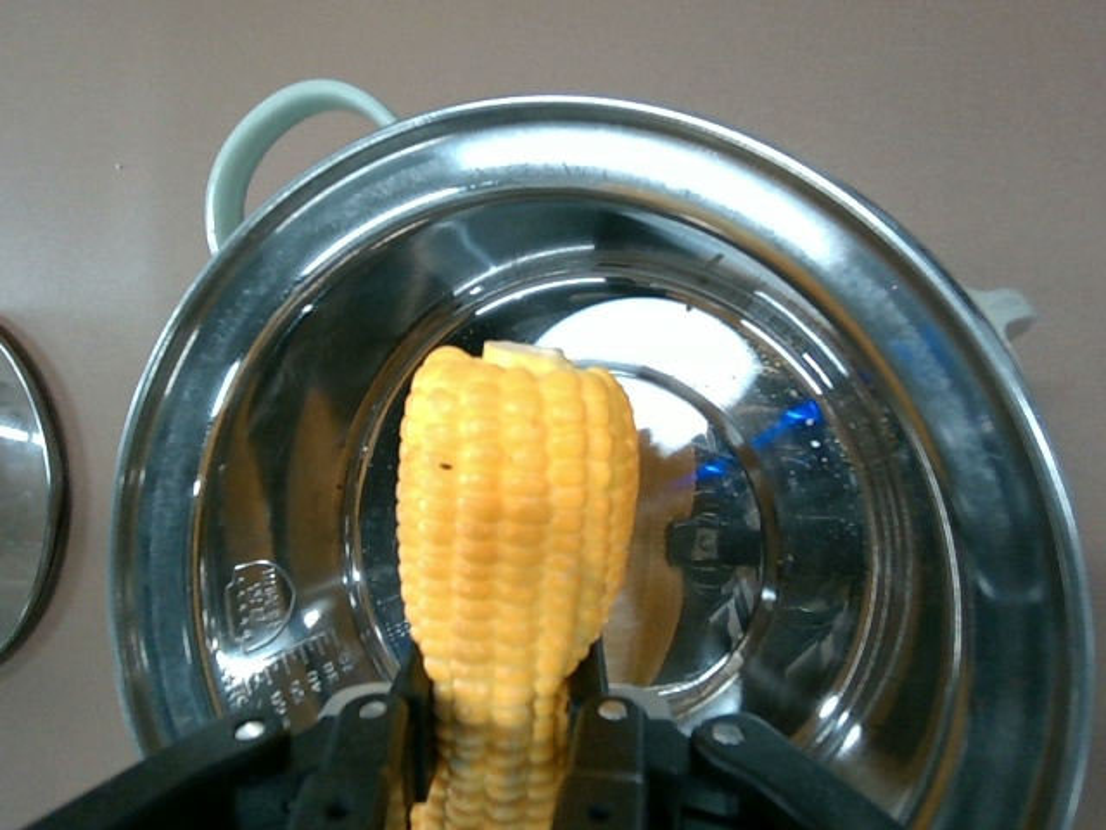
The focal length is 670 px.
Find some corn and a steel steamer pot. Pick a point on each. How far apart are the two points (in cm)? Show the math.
Corn: pixel (515, 493), depth ≈ 11.9 cm
Steel steamer pot: pixel (858, 566), depth ≈ 19.9 cm
Gap in the image plane ≈ 10.2 cm
Depth gap = 19.9 - 11.9 = 8.0 cm
Distance = √(gap in the image plane² + depth gap²) = √(10.2² + 8.0²) = 13.0 cm
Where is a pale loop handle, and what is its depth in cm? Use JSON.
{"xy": [305, 99], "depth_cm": 19.3}
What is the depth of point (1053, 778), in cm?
12.8
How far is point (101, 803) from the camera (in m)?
0.094
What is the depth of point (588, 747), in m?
0.105
